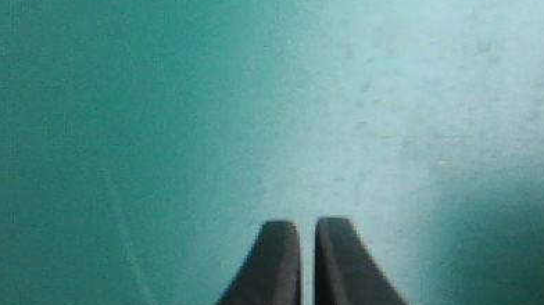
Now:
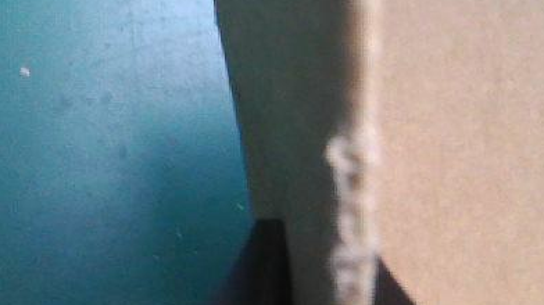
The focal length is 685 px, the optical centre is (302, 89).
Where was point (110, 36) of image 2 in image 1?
[525, 156]
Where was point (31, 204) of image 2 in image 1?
[443, 292]
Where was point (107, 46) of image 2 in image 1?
[522, 164]
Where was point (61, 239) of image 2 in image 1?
out of view
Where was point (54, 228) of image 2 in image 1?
out of view
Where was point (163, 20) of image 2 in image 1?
out of view
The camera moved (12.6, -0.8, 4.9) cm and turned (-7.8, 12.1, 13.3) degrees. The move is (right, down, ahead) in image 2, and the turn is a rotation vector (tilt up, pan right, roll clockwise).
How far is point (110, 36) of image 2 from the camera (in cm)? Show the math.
Same point in image 1: (525, 156)
Lens distortion: small
Without the rotation = (525, 156) rotated by (7.8, -12.1, -13.3) degrees = (373, 28)
Parallax in x = 373 − 110 = 263 px
Pixels from centre = 373 − 302 = 71 px
Depth = (focal length × move right − pixels from centre × move ahead) / parallax = (685 × 12.6 − 71 × 4.9) / 263 = (8631 − 347.9) / 263 = 8283.1 / 263 = 31.5 cm
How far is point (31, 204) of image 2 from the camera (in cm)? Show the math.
Same point in image 1: (443, 292)
Lens distortion: small
Without the rotation = (443, 292) rotated by (7.8, -12.1, -13.3) degrees = (326, 171)
Parallax in x = 326 − 31 = 295 px
Pixels from centre = 326 − 302 = 24 px
Depth = (focal length × move right − pixels from centre × move ahead) / parallax = (685 × 12.6 − 24 × 4.9) / 295 = (8631 − 117.6) / 295 = 8513.4 / 295 = 28.9 cm
